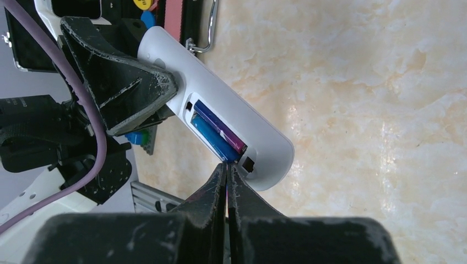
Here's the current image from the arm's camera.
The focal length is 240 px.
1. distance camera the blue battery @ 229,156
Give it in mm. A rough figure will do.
about 145 millimeters
